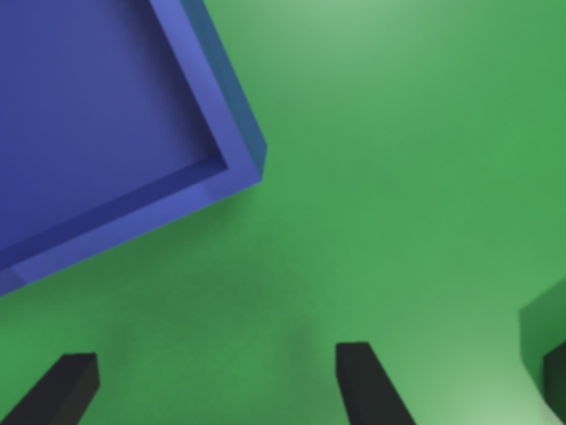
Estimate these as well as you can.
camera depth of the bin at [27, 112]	18.6 centimetres
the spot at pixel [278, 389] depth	21.5 centimetres
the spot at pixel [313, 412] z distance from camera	21.8 centimetres
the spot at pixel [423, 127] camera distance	19.2 centimetres
